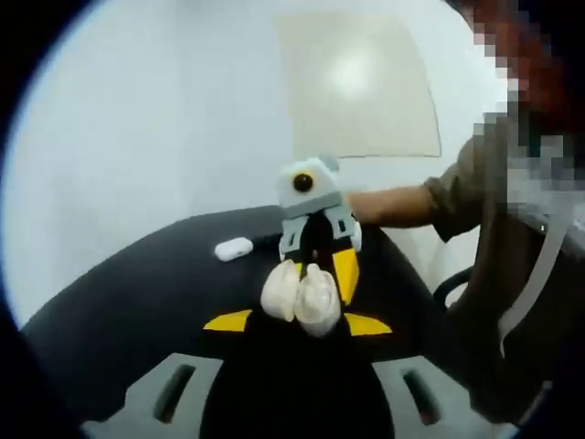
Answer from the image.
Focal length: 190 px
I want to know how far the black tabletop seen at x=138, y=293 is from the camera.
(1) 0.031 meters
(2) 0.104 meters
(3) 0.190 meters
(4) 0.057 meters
3
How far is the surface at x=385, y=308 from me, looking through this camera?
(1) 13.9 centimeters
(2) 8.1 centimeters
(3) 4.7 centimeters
1
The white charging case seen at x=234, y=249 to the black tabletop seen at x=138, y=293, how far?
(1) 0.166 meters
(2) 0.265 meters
1
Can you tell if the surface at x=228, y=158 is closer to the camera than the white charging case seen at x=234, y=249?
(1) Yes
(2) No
2
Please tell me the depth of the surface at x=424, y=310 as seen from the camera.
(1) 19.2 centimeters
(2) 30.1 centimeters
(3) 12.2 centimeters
3
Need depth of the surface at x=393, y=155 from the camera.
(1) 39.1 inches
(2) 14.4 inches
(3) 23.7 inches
3
